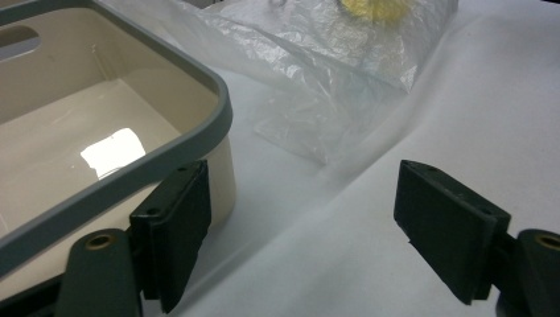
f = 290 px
Query: Find the depth of the bag near column 317, row 73. Measure in cm.
Result: Maybe 31.5cm.
Query: Find the depth of the spot at column 99, row 41. Measure in cm.
Result: Maybe 29.5cm.
Query: Find the depth of the spot at column 466, row 94. Measure in cm.
Result: Maybe 28.0cm.
Query: Find the depth of the spot at column 350, row 267. Measure in cm.
Result: Maybe 17.7cm.
Query: Find the depth of the spot at column 41, row 41. Measure in cm.
Result: Maybe 27.4cm.
Query: Find the depth of the spot at column 61, row 17. Measure in cm.
Result: Maybe 27.3cm.
Query: Tell me the distance from the camera to the spot at column 226, row 226. Measure in cm.
Result: The depth is 20.0cm.
Query: Any idea how far the bag near column 317, row 73 is from the spot at column 61, row 17? Measure in cm.
Result: About 25.8cm, straight-line.
